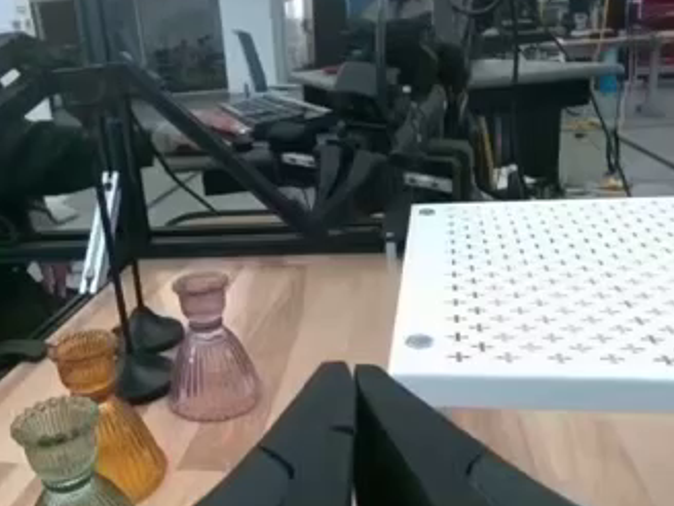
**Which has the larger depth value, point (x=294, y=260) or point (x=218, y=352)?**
Point (x=294, y=260).

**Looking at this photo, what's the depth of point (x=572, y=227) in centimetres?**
35.8 cm.

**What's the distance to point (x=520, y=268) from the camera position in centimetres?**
30.8 cm.

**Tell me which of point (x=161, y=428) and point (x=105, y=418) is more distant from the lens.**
Point (x=161, y=428).

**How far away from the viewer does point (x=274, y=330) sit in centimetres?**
59.4 cm.

